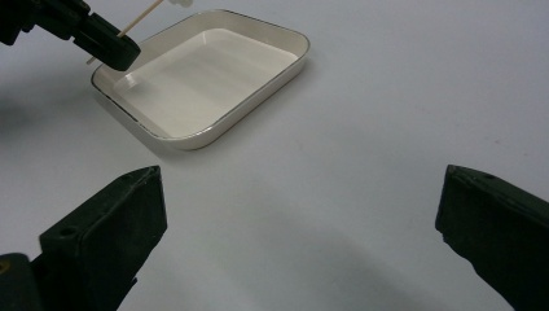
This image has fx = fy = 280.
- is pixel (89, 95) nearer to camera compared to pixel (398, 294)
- no
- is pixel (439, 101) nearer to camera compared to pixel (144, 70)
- yes
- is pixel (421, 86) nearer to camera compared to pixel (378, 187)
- no
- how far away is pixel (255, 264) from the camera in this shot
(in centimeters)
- ~13.7 cm
